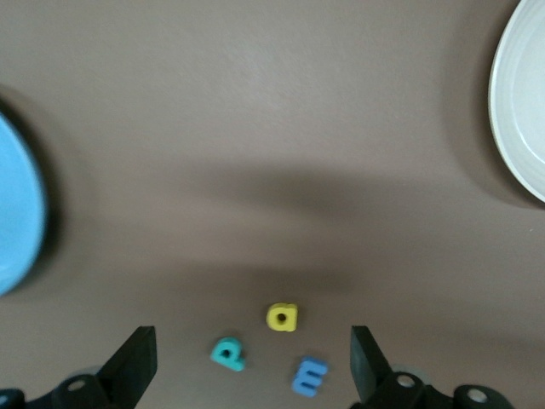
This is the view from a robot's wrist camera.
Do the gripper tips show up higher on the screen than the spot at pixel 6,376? yes
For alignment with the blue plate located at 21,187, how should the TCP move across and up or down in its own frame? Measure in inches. left 8.0, up 2.8
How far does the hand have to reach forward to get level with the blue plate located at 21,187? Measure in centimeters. 11.6
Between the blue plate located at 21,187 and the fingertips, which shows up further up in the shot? the blue plate located at 21,187
